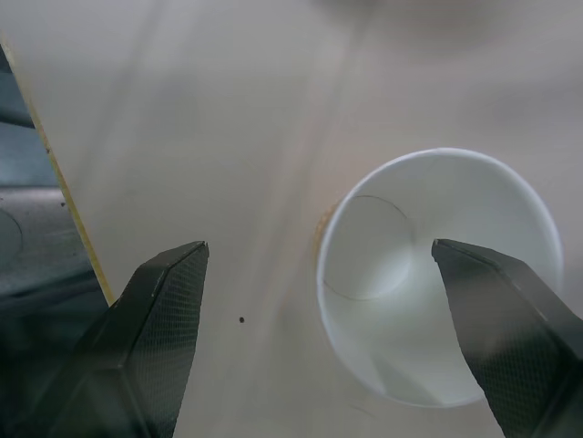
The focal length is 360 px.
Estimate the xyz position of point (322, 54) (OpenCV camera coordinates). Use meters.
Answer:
(0.018, -0.082, 0.179)

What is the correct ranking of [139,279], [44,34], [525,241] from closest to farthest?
[139,279] → [525,241] → [44,34]

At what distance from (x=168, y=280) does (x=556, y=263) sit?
0.12 meters

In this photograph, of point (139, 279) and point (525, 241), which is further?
point (525, 241)

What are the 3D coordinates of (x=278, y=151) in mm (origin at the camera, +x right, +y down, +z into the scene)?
(-4, -34, 179)

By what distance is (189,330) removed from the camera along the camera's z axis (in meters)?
0.09

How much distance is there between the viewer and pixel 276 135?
0.18 metres

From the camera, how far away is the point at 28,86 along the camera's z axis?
0.17 meters

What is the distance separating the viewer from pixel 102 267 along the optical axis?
0.17m

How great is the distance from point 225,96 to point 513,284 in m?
0.15

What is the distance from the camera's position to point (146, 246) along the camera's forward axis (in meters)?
0.17

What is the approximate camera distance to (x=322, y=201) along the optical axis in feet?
0.60

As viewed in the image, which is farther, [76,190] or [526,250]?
[76,190]

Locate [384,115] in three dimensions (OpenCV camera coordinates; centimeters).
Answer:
(5.0, -5.3, 18.4)

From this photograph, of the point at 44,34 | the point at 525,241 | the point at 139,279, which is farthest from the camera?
the point at 44,34

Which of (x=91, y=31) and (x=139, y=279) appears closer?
(x=139, y=279)

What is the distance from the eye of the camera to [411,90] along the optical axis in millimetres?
185

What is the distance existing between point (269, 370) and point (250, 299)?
38 millimetres

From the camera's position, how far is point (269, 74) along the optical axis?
0.18 metres

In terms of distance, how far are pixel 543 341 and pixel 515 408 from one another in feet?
0.05

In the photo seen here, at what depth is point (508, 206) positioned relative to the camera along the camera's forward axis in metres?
0.11

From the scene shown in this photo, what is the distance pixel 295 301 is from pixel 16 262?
23.5cm

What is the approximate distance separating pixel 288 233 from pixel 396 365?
0.08 meters
